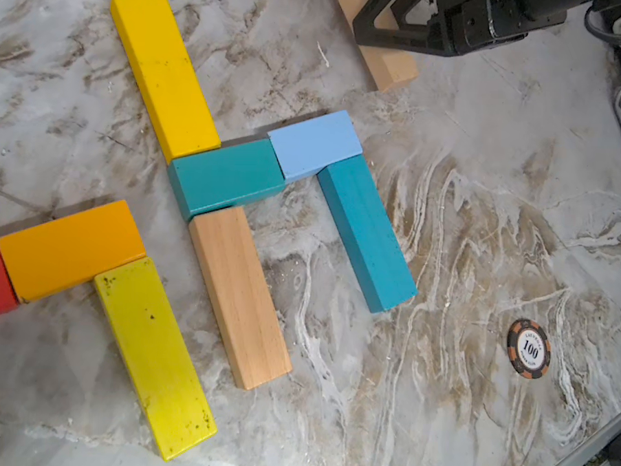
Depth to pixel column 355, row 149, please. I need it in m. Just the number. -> 0.300
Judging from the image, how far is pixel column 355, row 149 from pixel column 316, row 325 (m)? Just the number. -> 0.107
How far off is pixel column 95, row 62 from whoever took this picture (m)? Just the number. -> 0.251
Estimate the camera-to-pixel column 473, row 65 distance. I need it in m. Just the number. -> 0.395
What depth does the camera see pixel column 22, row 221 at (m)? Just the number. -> 0.214
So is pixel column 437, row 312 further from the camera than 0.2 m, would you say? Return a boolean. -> True
